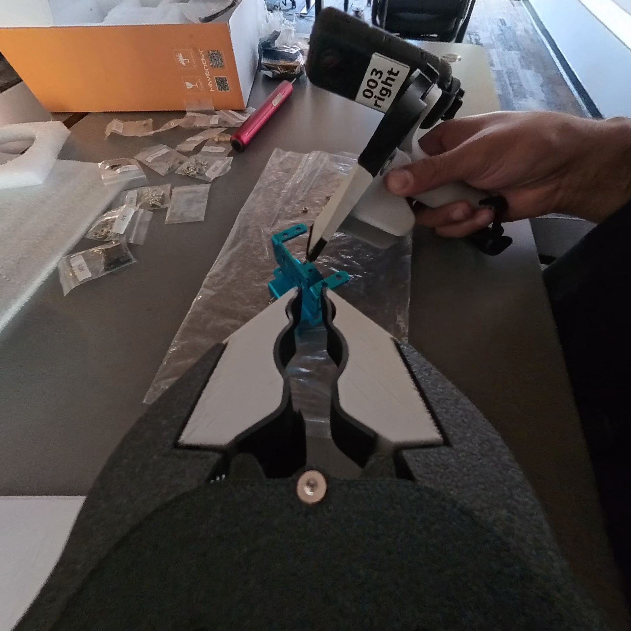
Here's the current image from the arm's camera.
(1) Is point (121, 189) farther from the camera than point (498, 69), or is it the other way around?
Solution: Point (498, 69).
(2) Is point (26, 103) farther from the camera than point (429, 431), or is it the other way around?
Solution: Point (26, 103).
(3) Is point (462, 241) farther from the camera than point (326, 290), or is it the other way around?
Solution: Point (462, 241).
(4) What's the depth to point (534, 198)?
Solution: 20.4cm.
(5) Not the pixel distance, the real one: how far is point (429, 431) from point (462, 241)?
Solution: 24.2cm.
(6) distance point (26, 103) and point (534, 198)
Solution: 67.4cm.
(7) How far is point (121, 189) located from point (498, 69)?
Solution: 342.3cm.
